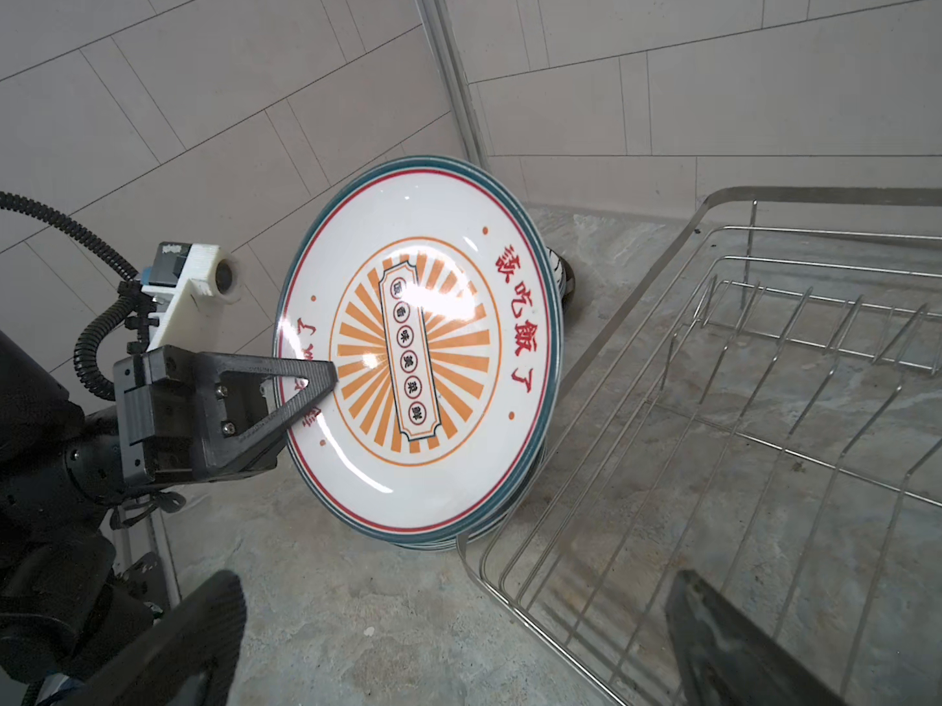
Q1. Would you say the sunburst plate at (x=416, y=360) is less than 0.1 m from the gripper's fingertips?
A1. no

